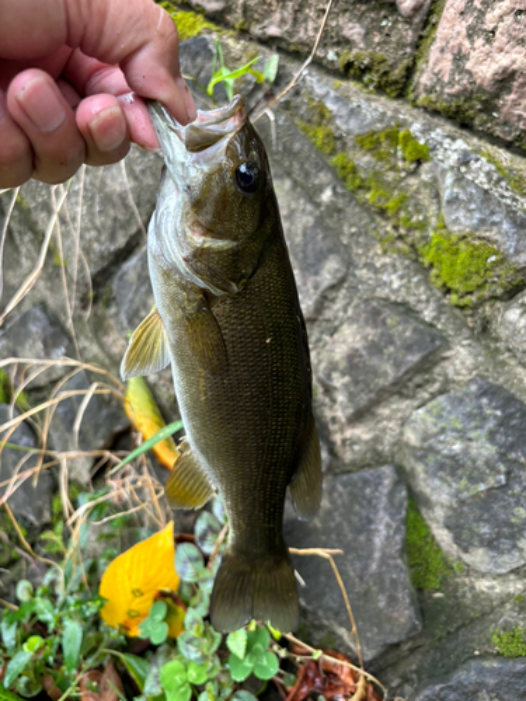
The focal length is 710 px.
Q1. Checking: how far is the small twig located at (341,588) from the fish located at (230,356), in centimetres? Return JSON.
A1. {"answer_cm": 15.7}

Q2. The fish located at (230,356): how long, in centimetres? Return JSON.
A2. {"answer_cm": 20.5}

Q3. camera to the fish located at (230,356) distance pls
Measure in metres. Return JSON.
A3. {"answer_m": 0.277}

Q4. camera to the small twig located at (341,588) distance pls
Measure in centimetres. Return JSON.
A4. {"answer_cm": 36.4}

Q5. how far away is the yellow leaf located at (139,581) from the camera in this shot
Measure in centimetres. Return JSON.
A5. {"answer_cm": 38.1}

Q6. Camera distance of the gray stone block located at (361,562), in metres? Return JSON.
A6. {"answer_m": 0.361}

